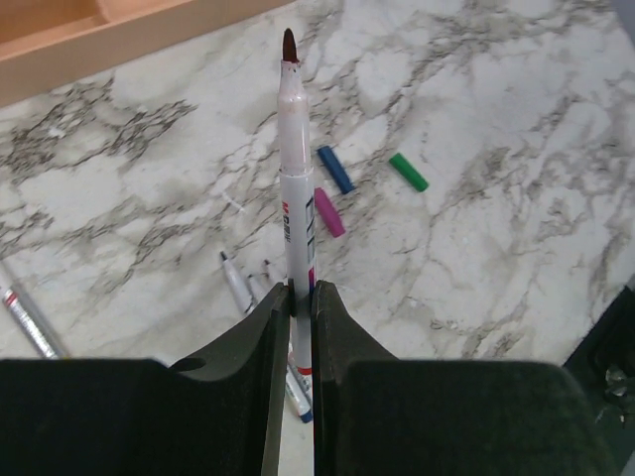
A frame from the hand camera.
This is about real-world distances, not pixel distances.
(1) Kindly provide the distance between pixel <609, 194> and pixel <105, 152>.
Solution: roughly 51.5 cm
(2) So how far away from us is pixel <609, 194> in this picture?
Solution: Its depth is about 44.6 cm.
(3) Ranking pixel <105, 152> and pixel <374, 148> by distance from the camera, which comes out farther?
Solution: Pixel <374, 148> sits farther back.
(4) depth check: pixel <570, 200> beyond pixel <467, 322>? (Y/N)
Solution: Y
(5) Give the depth of pixel <587, 97> relative to the camera.
Solution: It's roughly 45.7 cm from the lens.
(6) Range to pixel <139, 309>?
Solution: It's 25.3 cm away.
